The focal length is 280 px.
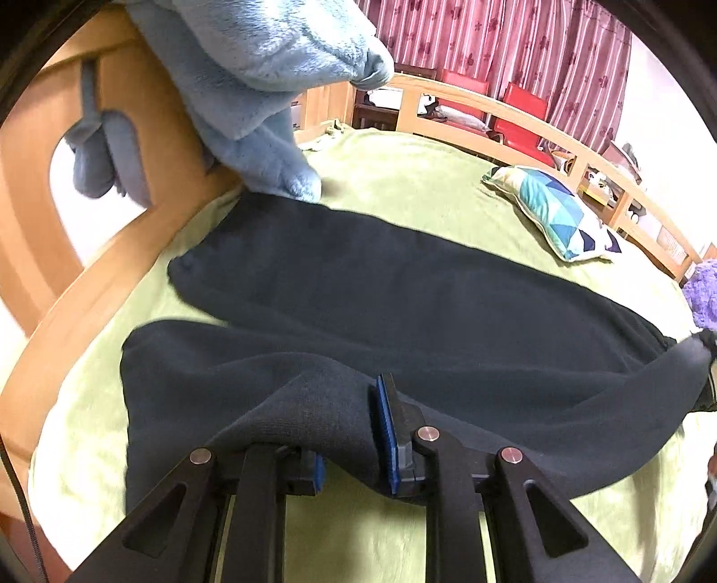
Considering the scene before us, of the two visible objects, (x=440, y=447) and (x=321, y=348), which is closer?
(x=440, y=447)

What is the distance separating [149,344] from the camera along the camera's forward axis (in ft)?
0.647

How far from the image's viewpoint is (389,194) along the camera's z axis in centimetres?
49.4

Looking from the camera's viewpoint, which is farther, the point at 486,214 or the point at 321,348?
the point at 486,214

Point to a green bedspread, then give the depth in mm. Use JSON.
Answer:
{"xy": [426, 189], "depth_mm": 543}

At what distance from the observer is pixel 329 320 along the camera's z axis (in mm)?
268

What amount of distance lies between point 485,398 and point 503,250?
0.333 metres

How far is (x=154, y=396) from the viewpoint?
0.539 feet

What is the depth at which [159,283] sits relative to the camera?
276mm

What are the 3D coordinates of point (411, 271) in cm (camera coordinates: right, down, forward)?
(6.9, -4.9, 32.6)

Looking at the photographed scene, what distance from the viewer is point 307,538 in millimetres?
145

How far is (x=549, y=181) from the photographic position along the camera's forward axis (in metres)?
0.499

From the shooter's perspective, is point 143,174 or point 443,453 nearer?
point 443,453

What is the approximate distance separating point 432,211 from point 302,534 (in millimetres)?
509

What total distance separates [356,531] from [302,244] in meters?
0.306

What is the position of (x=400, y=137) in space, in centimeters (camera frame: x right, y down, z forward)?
(15.2, -56.8, 75.8)

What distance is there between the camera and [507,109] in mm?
604

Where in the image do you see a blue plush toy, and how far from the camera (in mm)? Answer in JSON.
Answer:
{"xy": [260, 90], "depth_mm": 219}

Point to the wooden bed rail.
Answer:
(112, 278)

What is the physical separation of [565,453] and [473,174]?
73.9 cm
